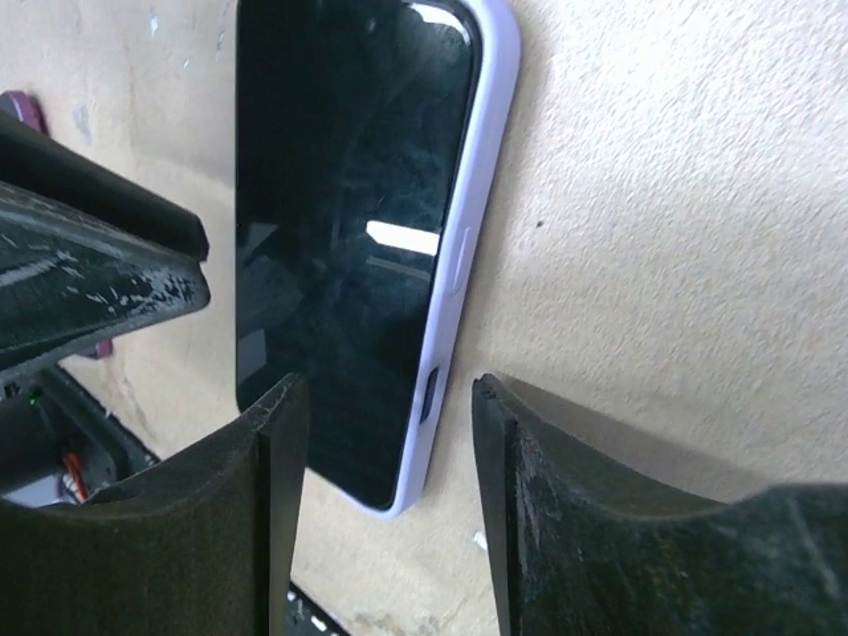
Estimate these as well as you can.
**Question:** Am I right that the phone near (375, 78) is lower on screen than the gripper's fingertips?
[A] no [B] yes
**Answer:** A

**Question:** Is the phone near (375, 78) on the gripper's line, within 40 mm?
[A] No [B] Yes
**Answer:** A

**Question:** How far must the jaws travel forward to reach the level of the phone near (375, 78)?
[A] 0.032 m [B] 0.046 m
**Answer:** B

